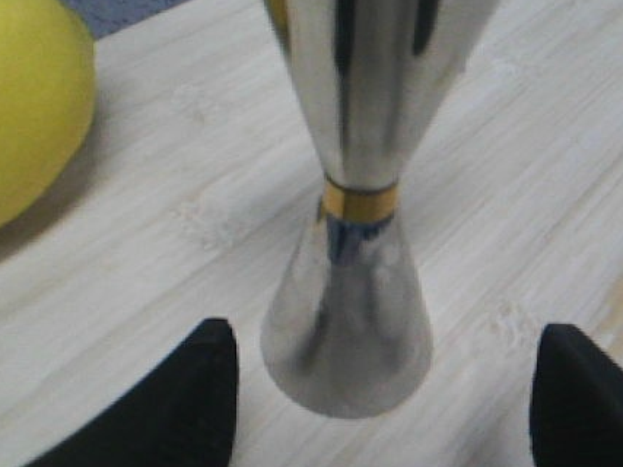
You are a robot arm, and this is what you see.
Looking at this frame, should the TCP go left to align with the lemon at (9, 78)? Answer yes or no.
yes
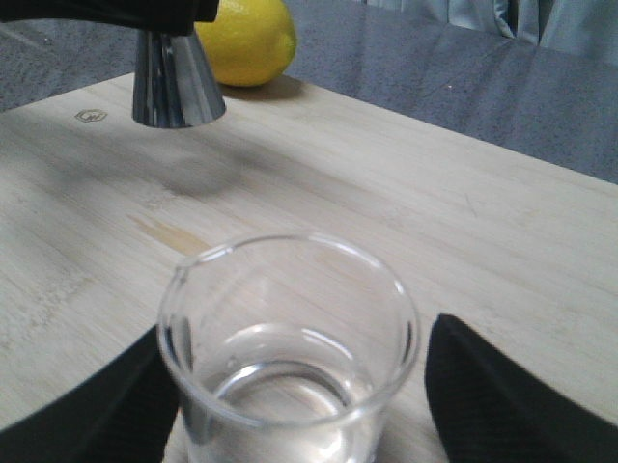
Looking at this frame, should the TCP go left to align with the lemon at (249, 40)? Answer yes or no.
yes
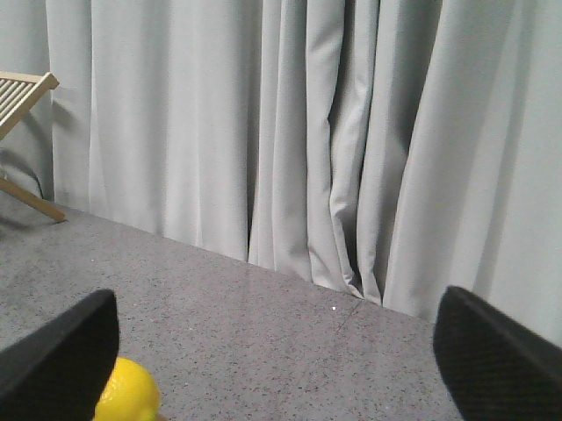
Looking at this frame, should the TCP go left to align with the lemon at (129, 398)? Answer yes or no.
yes
